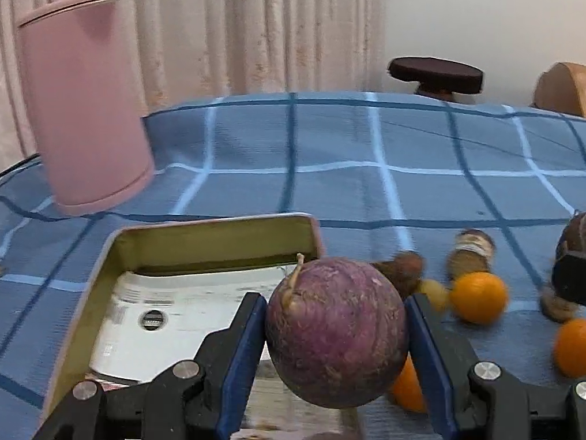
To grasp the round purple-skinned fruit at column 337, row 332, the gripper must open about 4.2 cm.
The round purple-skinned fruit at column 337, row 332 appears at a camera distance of 9.2 cm.
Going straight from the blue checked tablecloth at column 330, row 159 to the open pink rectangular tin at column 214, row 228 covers 19.9 cm.
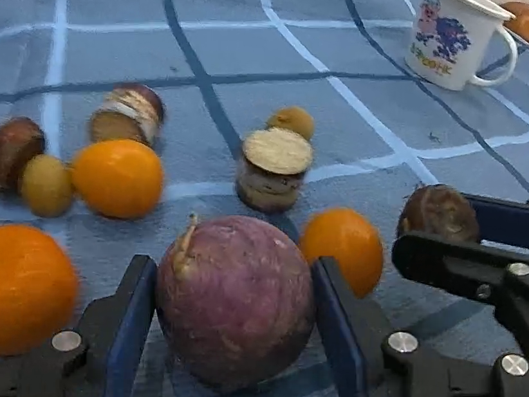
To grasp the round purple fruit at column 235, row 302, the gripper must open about 4.2 cm.
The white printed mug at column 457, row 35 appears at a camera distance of 31.1 cm.
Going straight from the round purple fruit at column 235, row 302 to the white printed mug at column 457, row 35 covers 34.0 cm.
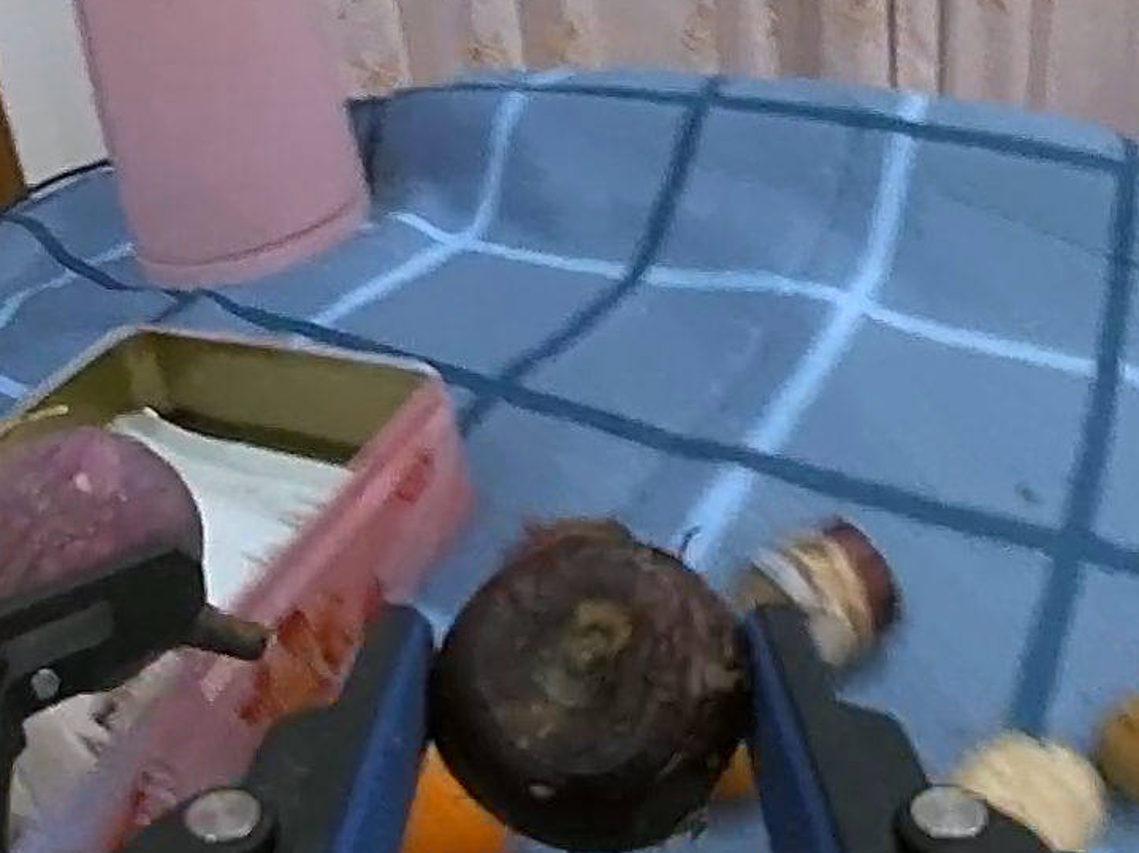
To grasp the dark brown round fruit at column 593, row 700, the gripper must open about 3.7 cm.
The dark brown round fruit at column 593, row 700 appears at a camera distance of 10.5 cm.
